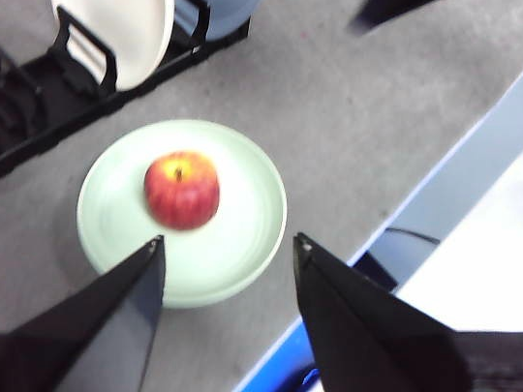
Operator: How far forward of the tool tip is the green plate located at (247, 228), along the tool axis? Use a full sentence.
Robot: Depth-wise, along the approach, the green plate located at (247, 228) lies in front of the fingers by 26.8 cm.
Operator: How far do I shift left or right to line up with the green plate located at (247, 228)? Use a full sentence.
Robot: Relative to the jaws, the side-to-side position of the green plate located at (247, 228) is 1.7 cm right.
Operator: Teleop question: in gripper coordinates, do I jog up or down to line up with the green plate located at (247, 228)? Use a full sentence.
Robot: In the tool frame, pointing straight at the green plate located at (247, 228) requires the gripper to move down.
